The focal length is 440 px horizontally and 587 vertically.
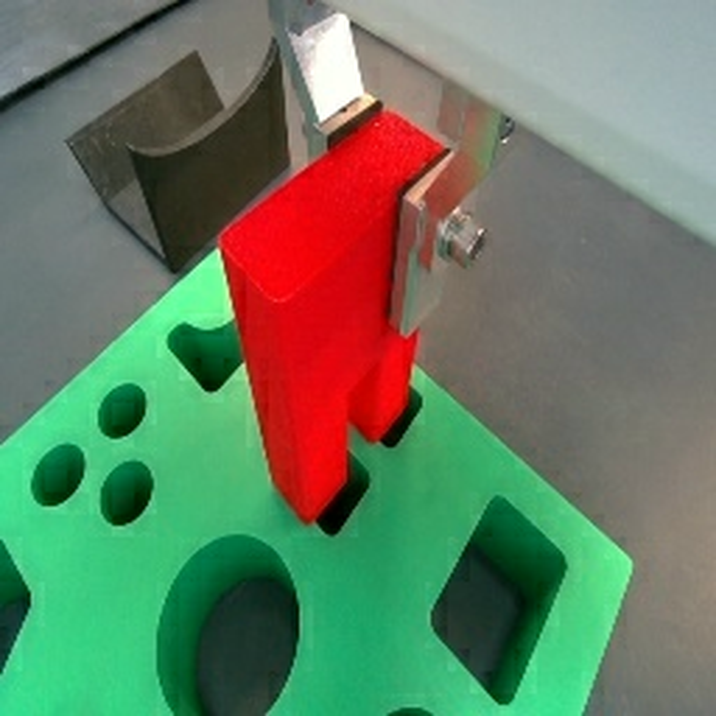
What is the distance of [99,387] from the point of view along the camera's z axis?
0.204 metres

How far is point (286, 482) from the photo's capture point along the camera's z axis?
0.165 metres

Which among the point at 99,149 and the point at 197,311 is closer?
the point at 197,311

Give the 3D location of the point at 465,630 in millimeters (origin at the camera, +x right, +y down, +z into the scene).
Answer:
(55, 96, 207)

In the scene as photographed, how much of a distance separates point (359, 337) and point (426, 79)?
343mm

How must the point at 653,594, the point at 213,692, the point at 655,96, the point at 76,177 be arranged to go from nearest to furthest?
the point at 655,96 < the point at 213,692 < the point at 653,594 < the point at 76,177

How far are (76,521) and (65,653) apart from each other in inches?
1.47

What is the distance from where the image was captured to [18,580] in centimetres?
19.7

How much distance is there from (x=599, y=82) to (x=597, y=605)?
0.509 ft

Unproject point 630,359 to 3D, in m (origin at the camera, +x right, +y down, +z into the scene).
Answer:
(0.179, -0.001, 0.277)

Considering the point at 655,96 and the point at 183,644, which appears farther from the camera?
the point at 183,644

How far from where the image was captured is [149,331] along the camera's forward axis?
8.63 inches

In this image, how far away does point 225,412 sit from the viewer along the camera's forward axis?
200 millimetres

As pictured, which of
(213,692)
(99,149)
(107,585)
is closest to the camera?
(107,585)

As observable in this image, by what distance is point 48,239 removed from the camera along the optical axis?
31.3 centimetres

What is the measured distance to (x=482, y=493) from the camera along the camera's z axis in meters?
0.185

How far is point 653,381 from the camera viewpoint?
27.0 centimetres

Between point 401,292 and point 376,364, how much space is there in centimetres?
3.5

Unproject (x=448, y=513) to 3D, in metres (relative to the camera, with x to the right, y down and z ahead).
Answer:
(0.041, 0.047, 0.181)

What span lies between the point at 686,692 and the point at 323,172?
0.234 meters

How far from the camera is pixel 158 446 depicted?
0.192 meters

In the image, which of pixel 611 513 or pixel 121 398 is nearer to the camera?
pixel 121 398

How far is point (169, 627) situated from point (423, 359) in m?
0.175
